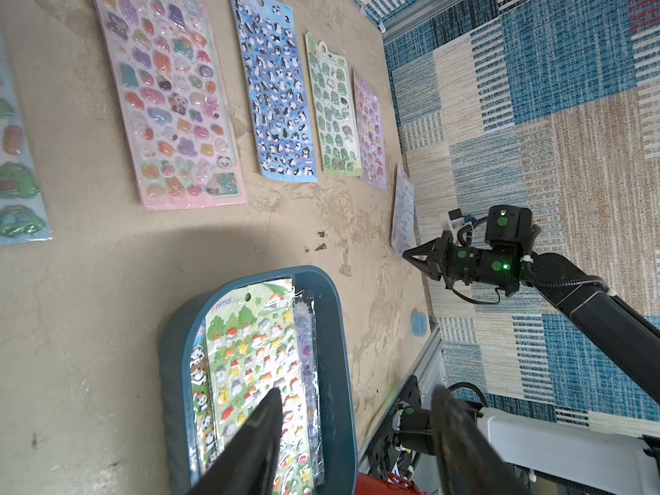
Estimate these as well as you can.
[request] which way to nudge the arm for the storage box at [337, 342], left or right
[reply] Left, no doubt.
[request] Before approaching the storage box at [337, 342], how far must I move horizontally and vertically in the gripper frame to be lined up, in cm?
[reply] The sideways and vertical offset from the gripper's axis to the storage box at [337, 342] is 2.5 cm to the left and 14.0 cm down.
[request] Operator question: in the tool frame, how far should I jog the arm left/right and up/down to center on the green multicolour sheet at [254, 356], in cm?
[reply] Move the gripper 9.9 cm to the left and 12.2 cm down.
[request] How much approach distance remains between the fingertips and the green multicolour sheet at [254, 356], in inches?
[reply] Looks like 4.9 in.
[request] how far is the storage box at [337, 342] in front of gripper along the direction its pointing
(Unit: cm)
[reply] 15.9 cm more.
